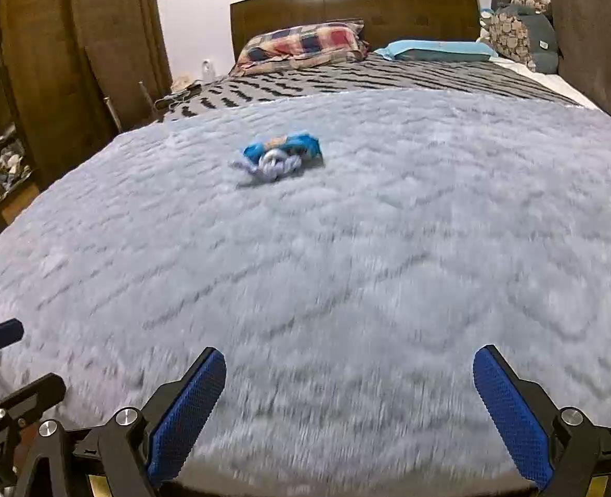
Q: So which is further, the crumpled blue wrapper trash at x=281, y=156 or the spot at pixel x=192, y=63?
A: the spot at pixel x=192, y=63
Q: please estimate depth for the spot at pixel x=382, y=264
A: 211 mm
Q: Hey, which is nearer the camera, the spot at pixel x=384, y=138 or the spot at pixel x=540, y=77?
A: the spot at pixel x=384, y=138
